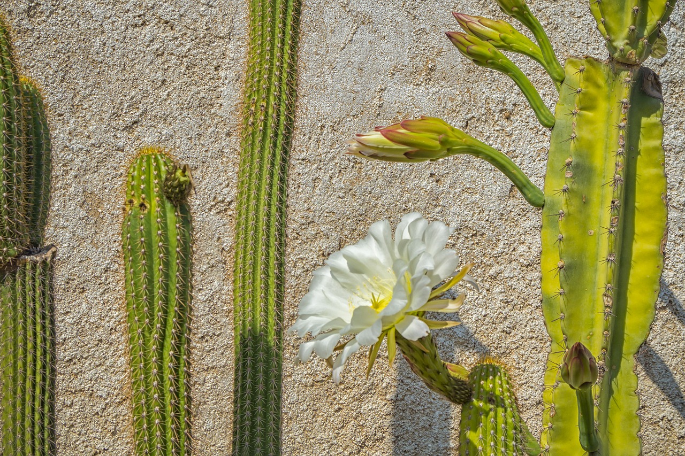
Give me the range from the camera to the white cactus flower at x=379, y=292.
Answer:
approximately 71.7 cm
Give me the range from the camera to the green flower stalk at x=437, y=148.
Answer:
approximately 68.5 cm
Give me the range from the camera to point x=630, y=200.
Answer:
approximately 70.9 cm
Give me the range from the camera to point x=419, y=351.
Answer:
approximately 72.8 cm
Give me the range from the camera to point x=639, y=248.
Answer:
approximately 70.8 cm
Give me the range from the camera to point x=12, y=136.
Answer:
approximately 98.2 cm
